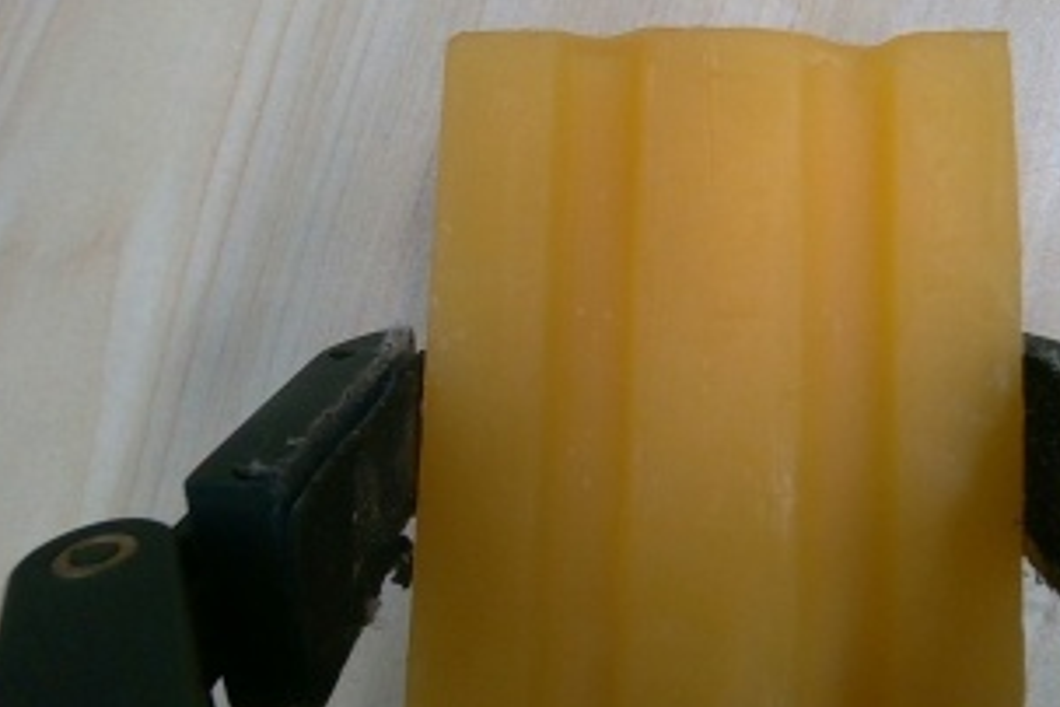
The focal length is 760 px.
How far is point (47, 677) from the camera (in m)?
0.050
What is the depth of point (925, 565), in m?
0.073
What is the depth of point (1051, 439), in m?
0.080
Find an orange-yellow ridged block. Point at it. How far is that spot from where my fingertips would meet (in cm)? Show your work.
Where the fingertips would meet: pixel (698, 376), depth ≈ 11.4 cm
Orange-yellow ridged block: pixel (715, 341), depth ≈ 7.4 cm
Ahead = object depth − fingertip depth = 7.4 − 11.4 = -4.0 cm
Right of the fingertips ≈ -0.2 cm
Down from the fingertips ≈ -0.6 cm
Distance = √(ahead² + right² + down²) = √((-4.0)² + (-0.2)² + (-0.6)²) = 4.0 cm
